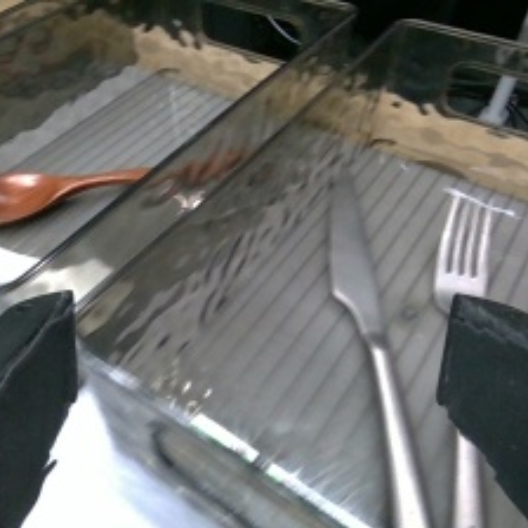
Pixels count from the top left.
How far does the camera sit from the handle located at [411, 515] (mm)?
179 mm
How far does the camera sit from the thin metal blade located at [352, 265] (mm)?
256 mm
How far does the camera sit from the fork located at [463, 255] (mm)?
260 mm
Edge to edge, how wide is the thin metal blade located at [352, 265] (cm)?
2.1 cm
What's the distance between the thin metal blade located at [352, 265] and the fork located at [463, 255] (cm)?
5.8 cm
